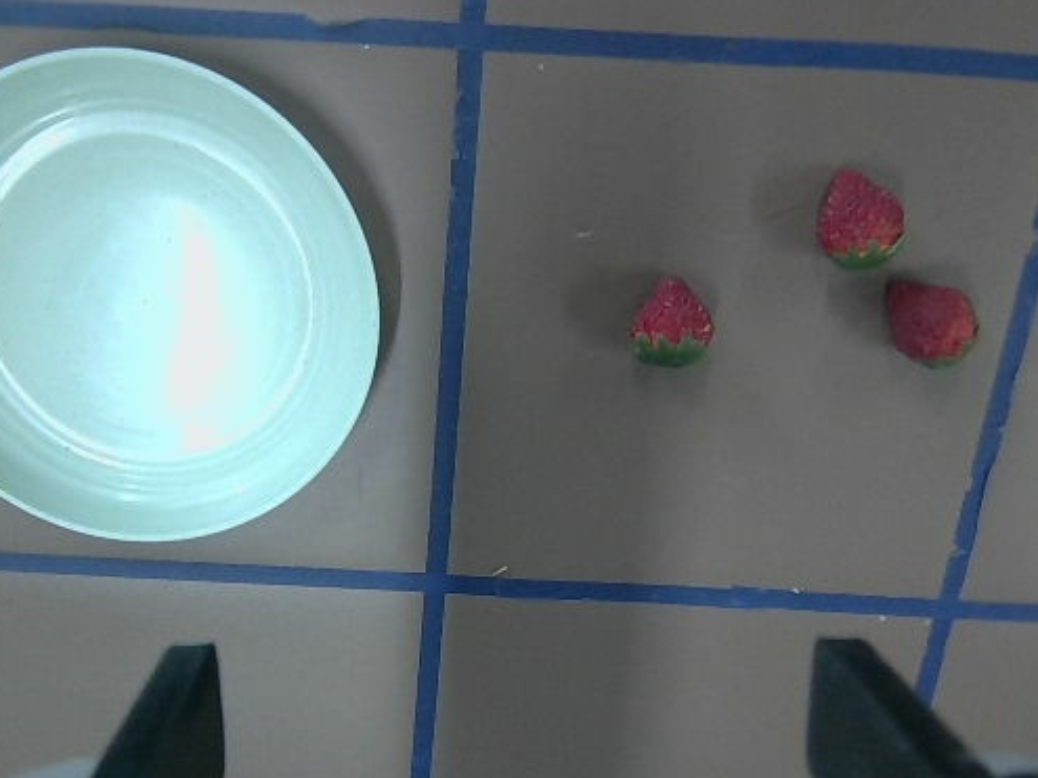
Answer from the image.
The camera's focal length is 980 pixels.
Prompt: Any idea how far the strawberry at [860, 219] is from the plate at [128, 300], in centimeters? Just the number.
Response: 29.3

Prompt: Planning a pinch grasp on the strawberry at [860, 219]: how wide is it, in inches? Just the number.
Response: 1.3

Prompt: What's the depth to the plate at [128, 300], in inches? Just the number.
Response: 16.0

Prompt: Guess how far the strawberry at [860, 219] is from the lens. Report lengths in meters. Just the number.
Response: 0.375

